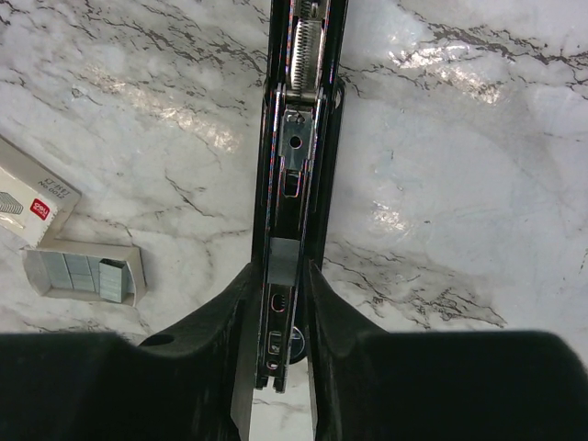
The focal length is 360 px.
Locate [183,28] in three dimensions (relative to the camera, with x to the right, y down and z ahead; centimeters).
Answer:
(-4.4, -7.6, 13.9)

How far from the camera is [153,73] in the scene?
0.148 meters

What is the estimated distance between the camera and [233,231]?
17.7 cm

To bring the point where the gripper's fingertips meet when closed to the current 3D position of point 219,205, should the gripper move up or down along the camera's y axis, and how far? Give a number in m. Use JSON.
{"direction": "up", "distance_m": 0.028}

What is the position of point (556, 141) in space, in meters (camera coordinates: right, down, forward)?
(0.105, -0.033, 0.144)

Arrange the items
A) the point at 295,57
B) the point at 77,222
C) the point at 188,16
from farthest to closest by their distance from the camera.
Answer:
the point at 77,222 > the point at 188,16 > the point at 295,57

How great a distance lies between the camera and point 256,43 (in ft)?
0.458

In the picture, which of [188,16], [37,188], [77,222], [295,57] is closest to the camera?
[295,57]

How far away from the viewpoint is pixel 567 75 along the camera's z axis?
134mm

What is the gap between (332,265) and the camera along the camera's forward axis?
0.589ft

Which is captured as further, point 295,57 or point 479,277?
point 479,277

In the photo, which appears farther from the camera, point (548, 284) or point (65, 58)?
point (548, 284)

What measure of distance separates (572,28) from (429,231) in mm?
91

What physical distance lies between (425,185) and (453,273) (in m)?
0.049

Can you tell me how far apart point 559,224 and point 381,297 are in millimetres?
86

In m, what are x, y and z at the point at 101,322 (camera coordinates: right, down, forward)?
(-0.116, 0.060, 0.213)

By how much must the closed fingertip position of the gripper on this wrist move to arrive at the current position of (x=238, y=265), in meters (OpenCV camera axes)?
(-0.024, 0.002, 0.036)

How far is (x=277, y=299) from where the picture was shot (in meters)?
0.158

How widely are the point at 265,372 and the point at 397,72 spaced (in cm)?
14.4

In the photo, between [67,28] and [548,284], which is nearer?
[67,28]

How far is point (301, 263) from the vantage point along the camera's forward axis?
15.0cm

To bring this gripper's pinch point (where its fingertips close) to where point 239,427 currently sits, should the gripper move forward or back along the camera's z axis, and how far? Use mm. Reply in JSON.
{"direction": "back", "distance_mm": 49}

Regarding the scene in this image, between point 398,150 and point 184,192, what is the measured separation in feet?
0.325

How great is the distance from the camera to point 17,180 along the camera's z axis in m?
0.159

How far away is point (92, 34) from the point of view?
14.4 cm

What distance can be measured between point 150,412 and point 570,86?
16.9cm

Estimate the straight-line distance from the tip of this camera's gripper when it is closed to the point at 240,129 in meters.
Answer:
0.063
